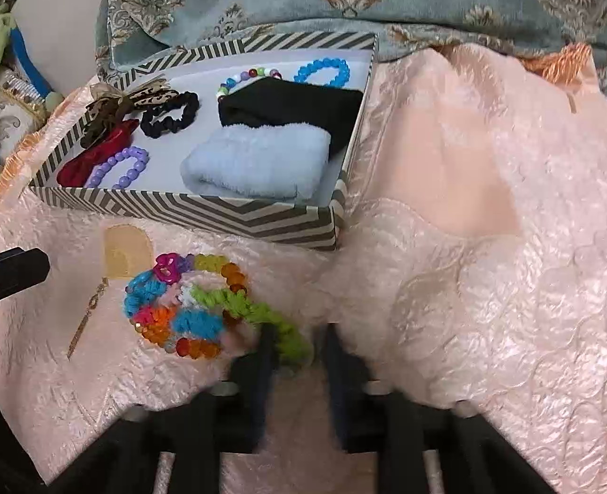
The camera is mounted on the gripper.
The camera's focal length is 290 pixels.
pixel (251, 306) vs pixel (529, 161) closest ... Pixel (251, 306)
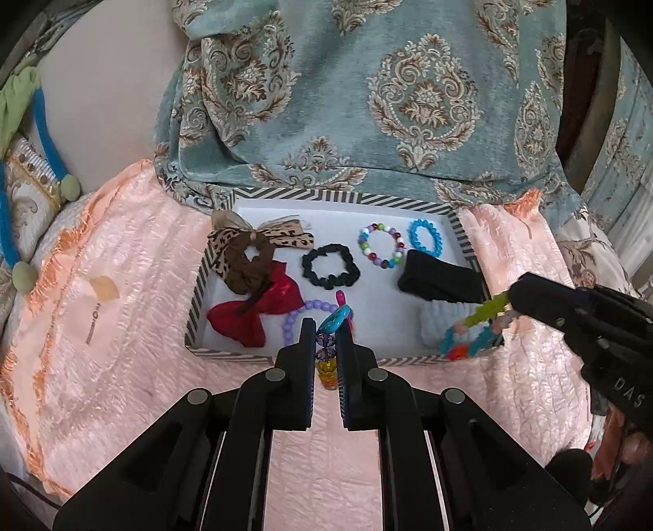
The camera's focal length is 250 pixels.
pixel (512, 385) vs pixel (141, 283) closest ... Pixel (512, 385)
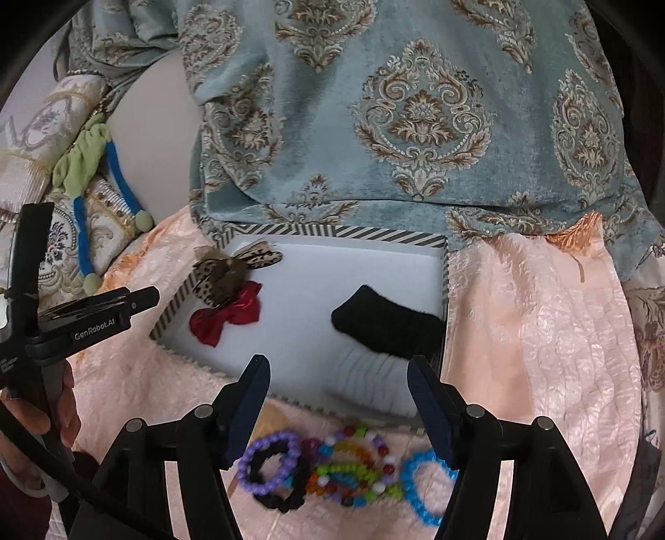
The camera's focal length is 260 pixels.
pixel (376, 235) vs pixel (472, 347) closest ... Pixel (472, 347)
